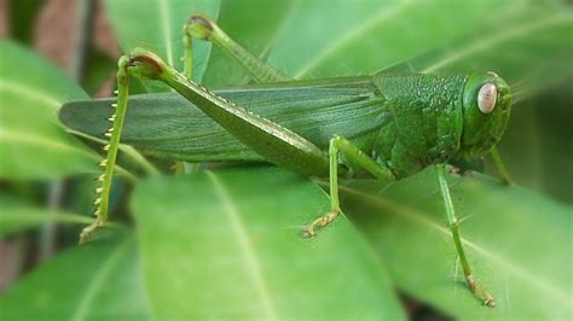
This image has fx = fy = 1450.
How long do you think the green grasshopper is (cm)? Answer: 7.0 cm
